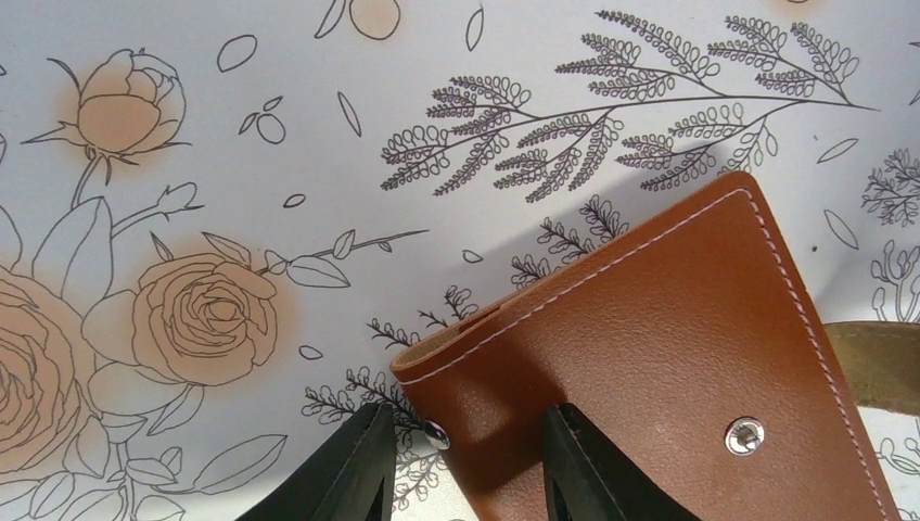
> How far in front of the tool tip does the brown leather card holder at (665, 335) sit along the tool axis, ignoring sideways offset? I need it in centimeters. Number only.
0.6
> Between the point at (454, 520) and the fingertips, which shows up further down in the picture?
The point at (454, 520).
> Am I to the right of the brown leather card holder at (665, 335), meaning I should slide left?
No.
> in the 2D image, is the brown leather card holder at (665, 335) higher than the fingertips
Yes.
